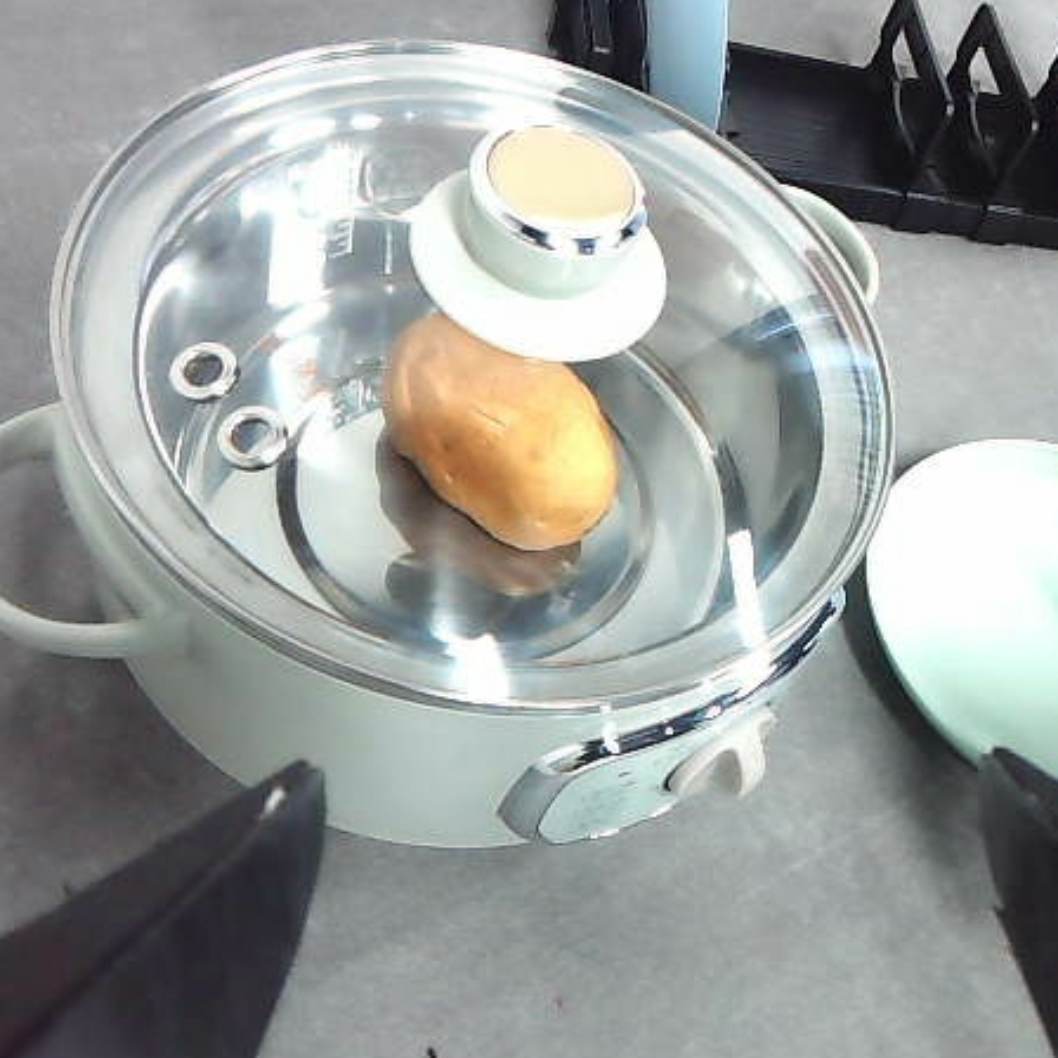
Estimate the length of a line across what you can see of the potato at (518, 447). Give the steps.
Actual span ≈ 8.3 cm
Edges: (386, 392), (615, 487)
Span in pixels = √((615 − 386)² + (487 − 392)²) = 248 px
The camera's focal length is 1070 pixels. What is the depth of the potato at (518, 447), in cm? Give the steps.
Depth = focal length × actual span ÷ span in pixels = 1070 × 8.3 ÷ 248 = 35.8 cm
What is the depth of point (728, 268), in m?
0.395
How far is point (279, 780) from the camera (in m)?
0.118
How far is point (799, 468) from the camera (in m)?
0.368
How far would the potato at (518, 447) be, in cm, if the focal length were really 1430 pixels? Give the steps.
Depth = focal length × actual span ÷ span in pixels = 1430 × 8.3 ÷ 248 = 47.9 cm
